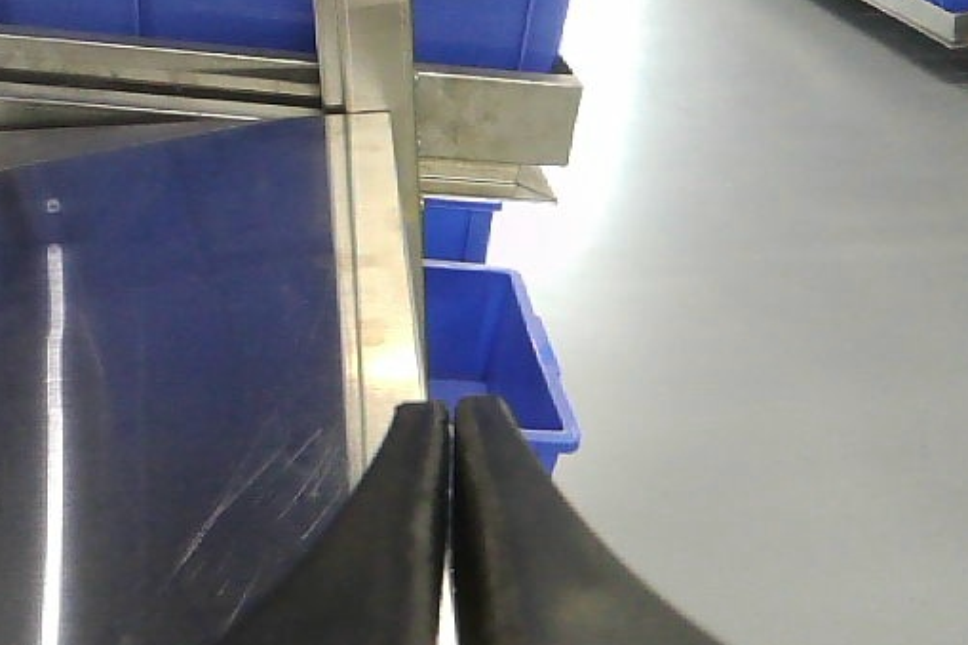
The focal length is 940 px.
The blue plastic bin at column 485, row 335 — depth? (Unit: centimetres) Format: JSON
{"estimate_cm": 127.0}

